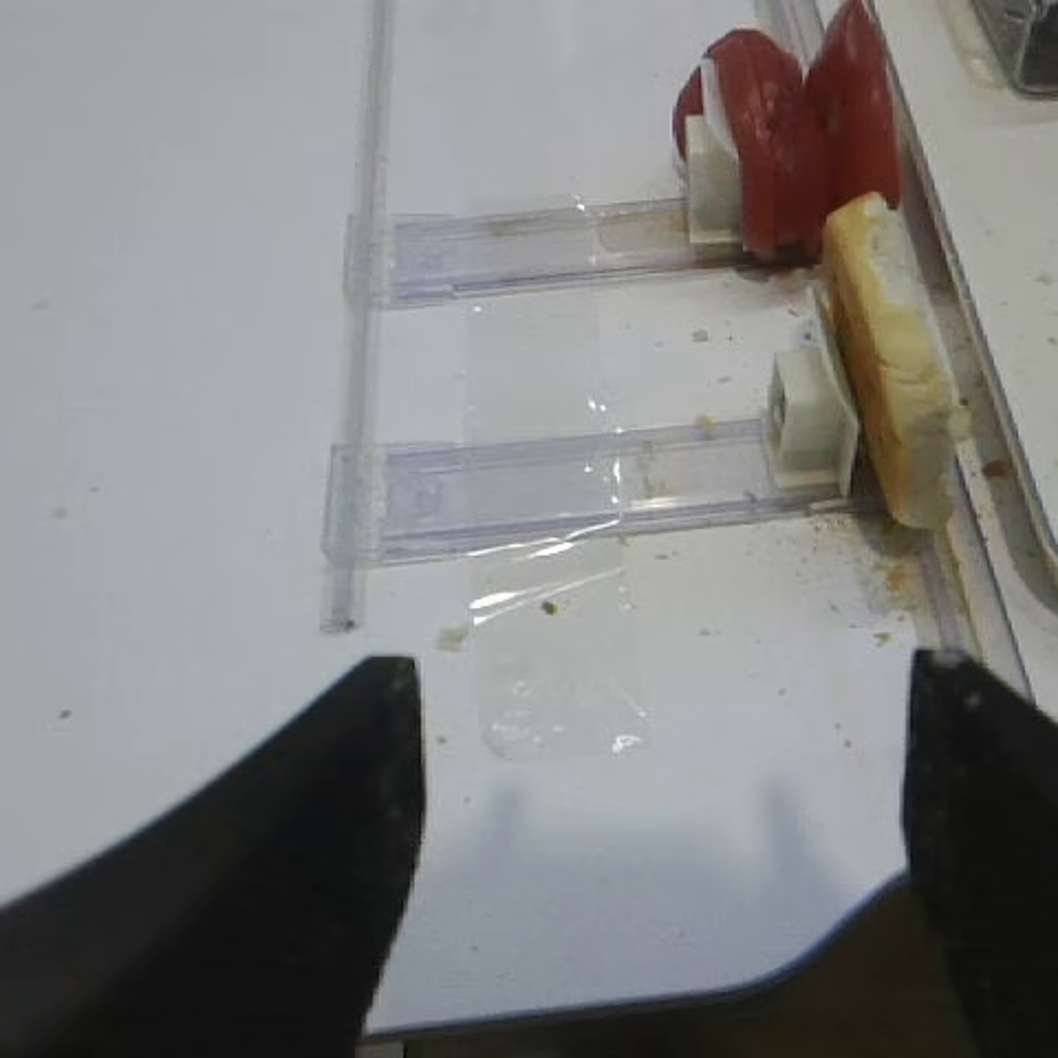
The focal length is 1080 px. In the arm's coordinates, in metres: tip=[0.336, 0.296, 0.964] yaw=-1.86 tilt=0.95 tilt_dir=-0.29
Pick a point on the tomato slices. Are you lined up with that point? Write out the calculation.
Tomato slices: pixel (799, 137)
Where the gripper would land if it went straight down: (661, 971)
Offset right in the image ≈ 0.046 m
Offset up in the image ≈ 0.232 m
Image right, in the arm's axes = (cos(yaw), sin(yaw)) = (cos(-1.86), sin(-1.86)) = (-0.285, -0.958)
Image up, in the arm's axes = (-sin(yaw), cos(yaw)) = (0.958, -0.285)
Move = offset right * image right + offset up * image up = 0.046 * (-0.285, -0.958) + 0.232 * (0.958, -0.285) = (0.209, -0.110) m
Target = tip + move = (0.336, 0.296) + (0.209, -0.110) = (0.545, 0.186) m
Length of the move = sqrt(0.209^2 + (-0.110)^2) = 0.236 m
Lined up (within 0.02 m)? 0.236 >= 0.02, so no
